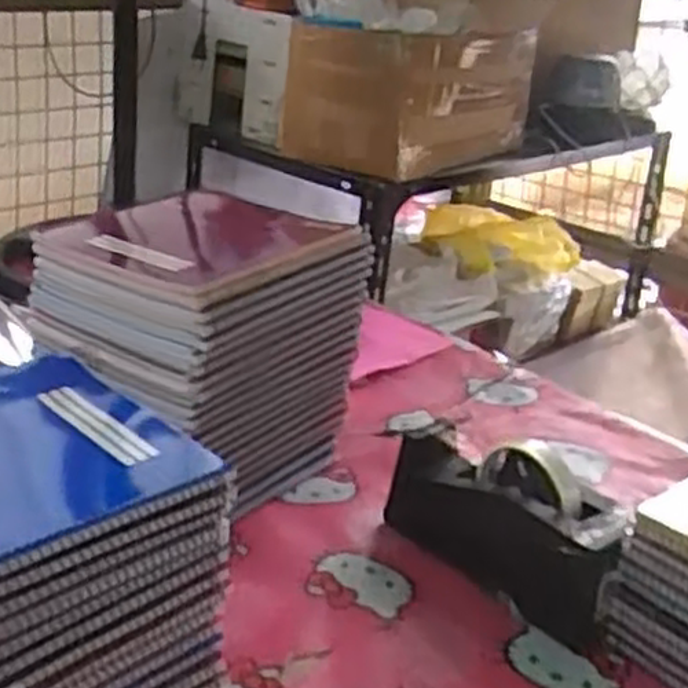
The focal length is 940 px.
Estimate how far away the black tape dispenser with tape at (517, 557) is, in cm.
76.5
